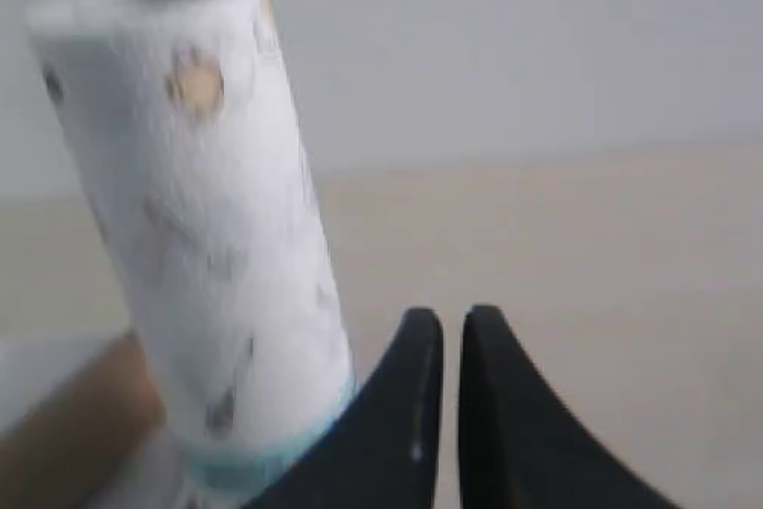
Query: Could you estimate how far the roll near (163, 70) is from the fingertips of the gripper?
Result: 17 cm away.
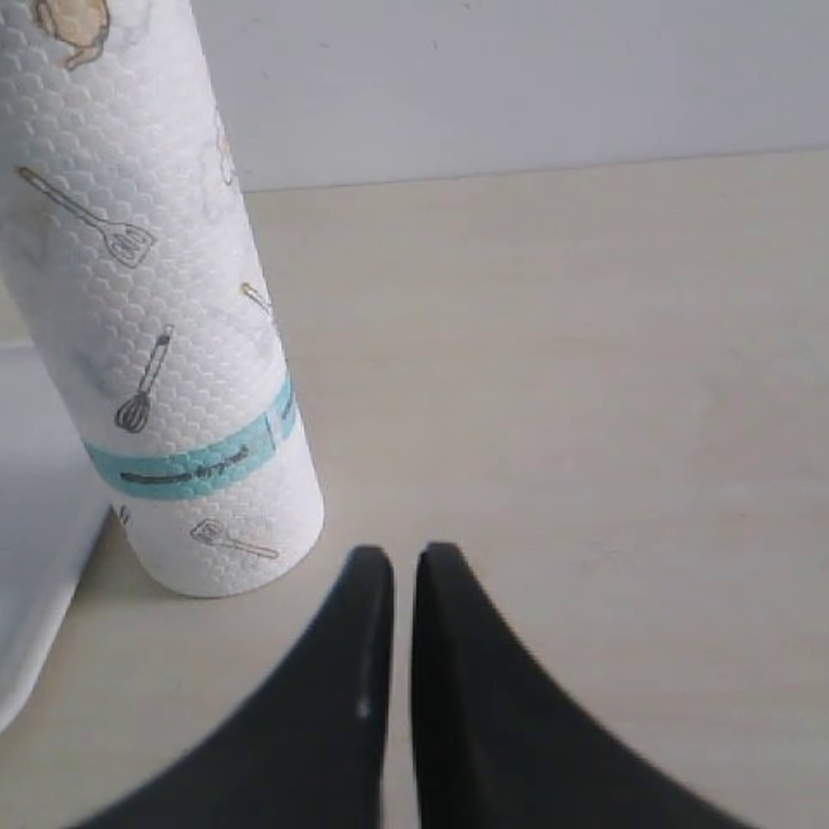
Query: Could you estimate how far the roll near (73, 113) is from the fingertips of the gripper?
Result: 17 cm away.
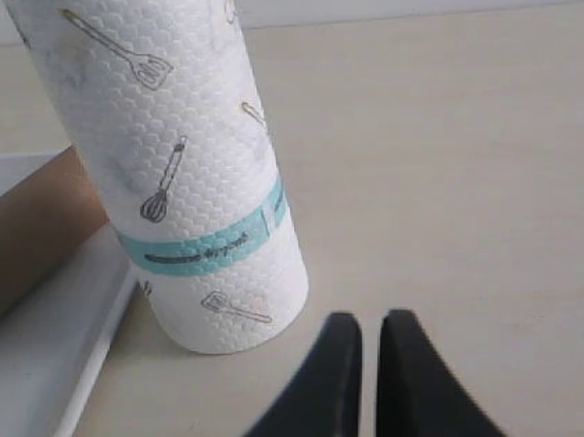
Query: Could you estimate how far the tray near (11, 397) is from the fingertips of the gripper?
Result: 29 cm away.
